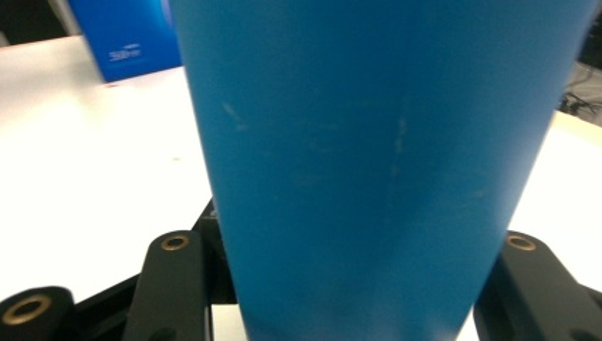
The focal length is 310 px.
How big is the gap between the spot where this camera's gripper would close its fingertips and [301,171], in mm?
70

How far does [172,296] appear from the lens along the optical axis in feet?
0.194

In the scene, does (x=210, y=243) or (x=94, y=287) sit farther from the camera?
(x=94, y=287)

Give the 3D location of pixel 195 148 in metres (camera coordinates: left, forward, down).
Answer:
(0.099, 0.290, -0.020)

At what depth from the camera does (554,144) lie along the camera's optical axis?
0.301 m

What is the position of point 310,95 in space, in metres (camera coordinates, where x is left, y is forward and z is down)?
(-0.001, 0.037, -0.009)

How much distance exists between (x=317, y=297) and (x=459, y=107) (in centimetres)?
4.0

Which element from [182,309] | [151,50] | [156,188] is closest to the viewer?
[182,309]

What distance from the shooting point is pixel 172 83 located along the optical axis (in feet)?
1.279

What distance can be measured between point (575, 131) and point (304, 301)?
0.391 metres

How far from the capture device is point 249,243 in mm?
55

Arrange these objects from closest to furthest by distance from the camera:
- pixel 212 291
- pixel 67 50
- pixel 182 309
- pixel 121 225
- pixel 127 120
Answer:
pixel 182 309, pixel 212 291, pixel 121 225, pixel 127 120, pixel 67 50

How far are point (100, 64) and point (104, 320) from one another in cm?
40.1

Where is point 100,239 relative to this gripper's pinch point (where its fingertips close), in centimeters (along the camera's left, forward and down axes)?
(14.6, 9.8, 4.1)

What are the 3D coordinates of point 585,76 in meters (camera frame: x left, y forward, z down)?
(-1.350, 1.453, -0.445)

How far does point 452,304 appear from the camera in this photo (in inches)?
2.47

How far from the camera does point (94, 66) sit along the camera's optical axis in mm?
429

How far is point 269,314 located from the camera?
64mm

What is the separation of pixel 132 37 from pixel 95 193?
229 millimetres

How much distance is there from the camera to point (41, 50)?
0.470 metres

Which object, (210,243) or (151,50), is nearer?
(210,243)

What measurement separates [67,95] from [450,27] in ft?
1.466

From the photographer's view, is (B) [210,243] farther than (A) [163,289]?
Yes

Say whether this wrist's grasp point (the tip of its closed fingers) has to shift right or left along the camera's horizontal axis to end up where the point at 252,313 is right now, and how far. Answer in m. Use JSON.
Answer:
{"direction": "left", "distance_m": 0.019}

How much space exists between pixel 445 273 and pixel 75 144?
0.340m

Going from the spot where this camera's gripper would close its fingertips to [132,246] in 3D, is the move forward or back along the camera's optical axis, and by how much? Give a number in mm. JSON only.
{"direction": "forward", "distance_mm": 94}

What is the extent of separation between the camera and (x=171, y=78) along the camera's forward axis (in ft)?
1.309
